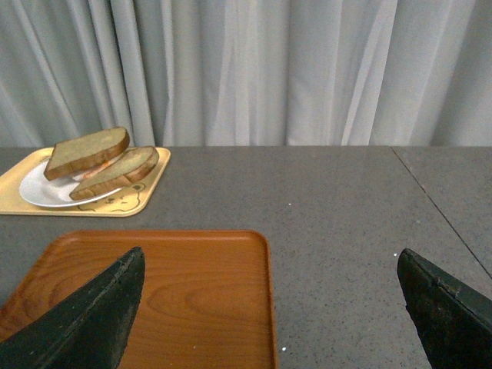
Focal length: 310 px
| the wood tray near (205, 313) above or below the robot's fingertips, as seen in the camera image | below |
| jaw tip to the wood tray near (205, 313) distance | 0.28 m |
